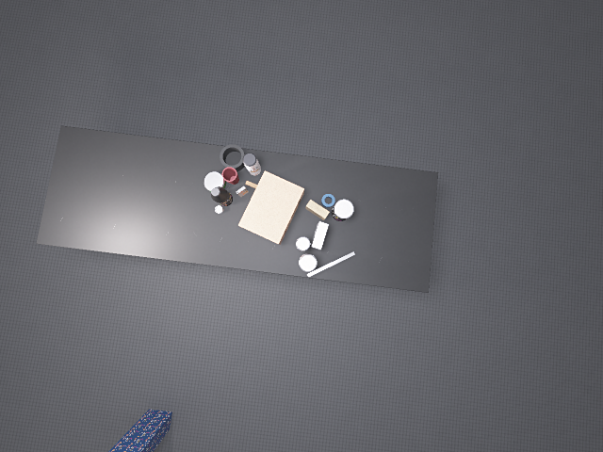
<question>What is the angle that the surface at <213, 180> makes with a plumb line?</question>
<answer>90 deg</answer>
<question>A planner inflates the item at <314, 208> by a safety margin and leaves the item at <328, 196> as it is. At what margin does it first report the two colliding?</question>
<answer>0.8 inches</answer>
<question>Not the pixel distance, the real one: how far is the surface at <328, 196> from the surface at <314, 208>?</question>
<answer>3.9 inches</answer>
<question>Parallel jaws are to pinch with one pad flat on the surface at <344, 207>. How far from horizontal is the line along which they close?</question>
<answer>90 deg</answer>
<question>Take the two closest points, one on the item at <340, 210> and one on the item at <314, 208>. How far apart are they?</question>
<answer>0.6 inches</answer>
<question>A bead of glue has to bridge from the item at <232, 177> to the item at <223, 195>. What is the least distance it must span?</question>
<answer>1.2 inches</answer>
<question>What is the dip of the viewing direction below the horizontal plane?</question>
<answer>85 deg</answer>
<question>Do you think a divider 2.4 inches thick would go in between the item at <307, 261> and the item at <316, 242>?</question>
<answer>nope</answer>
